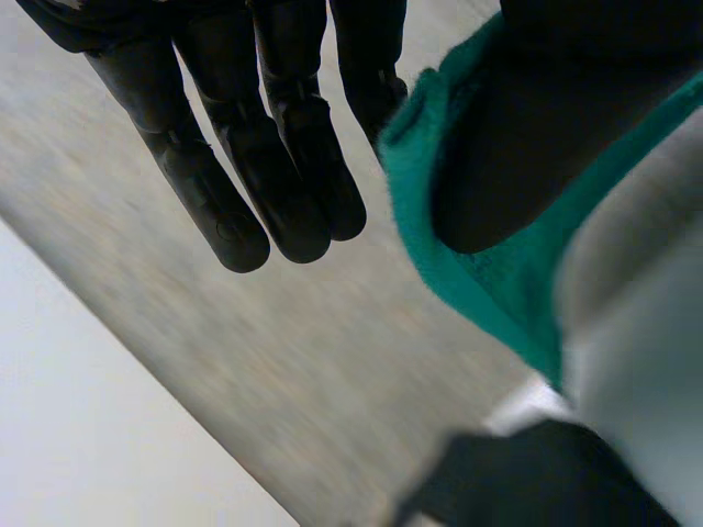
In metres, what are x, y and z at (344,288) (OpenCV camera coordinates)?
(-0.009, 0.024, 0.495)

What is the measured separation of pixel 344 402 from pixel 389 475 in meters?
0.101

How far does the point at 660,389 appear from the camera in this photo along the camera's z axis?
13.39 inches

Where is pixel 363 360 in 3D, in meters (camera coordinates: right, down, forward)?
(0.012, 0.108, 0.497)

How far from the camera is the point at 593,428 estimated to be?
35.7cm

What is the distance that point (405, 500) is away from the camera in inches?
16.43

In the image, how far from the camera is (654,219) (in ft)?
1.570

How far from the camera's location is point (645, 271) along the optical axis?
0.473 metres

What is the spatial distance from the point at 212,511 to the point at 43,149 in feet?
1.523

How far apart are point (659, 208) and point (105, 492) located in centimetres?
69.9

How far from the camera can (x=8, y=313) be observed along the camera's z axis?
484 mm

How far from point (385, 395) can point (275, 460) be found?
5.94 inches

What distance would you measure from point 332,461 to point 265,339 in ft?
0.534

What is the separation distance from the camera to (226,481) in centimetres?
49.2

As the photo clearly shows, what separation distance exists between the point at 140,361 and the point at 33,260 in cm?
17.1

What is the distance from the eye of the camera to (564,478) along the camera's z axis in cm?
27.4

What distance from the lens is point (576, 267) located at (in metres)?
0.483

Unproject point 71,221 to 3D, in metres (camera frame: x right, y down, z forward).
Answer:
(-0.331, -0.054, 0.505)
